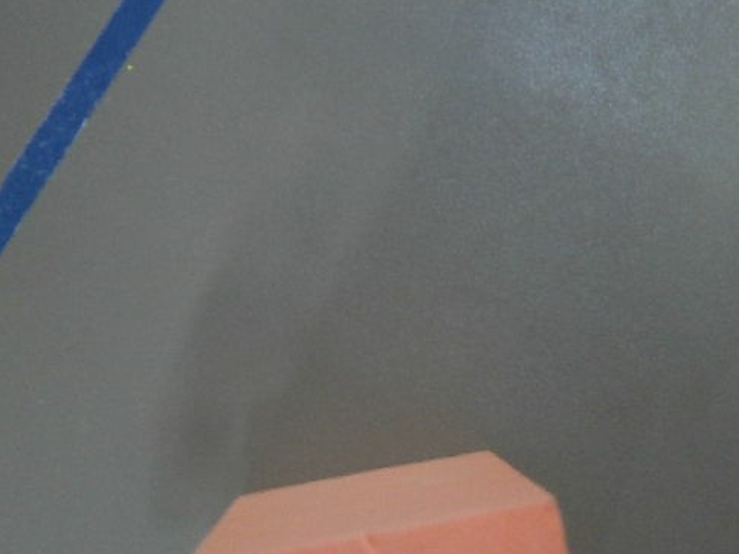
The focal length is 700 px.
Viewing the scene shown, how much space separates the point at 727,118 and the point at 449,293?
0.089m

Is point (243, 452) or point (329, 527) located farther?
point (243, 452)

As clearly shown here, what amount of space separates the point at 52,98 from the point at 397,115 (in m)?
0.094

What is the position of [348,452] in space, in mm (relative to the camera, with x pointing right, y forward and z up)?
(-5, 179, -44)

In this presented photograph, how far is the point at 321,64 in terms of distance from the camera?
0.189 m

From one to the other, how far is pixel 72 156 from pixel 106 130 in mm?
11

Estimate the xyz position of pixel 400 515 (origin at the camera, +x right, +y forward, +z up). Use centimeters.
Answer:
(0.5, 12.2, -4.1)

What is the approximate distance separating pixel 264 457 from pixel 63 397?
5.4 cm

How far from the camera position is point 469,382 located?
0.181 m

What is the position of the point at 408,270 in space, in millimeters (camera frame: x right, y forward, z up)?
(10, 184, 2)

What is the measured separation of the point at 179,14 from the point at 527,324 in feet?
0.413

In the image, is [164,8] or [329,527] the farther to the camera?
[164,8]

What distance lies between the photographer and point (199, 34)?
190mm

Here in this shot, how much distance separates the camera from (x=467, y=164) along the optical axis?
18.7 centimetres

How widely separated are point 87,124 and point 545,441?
0.146 m

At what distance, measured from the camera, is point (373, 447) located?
179 millimetres

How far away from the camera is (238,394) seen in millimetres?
180

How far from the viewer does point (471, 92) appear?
0.618 ft

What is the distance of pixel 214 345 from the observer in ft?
0.595

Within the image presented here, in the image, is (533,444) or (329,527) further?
(533,444)

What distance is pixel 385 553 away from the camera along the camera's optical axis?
111mm
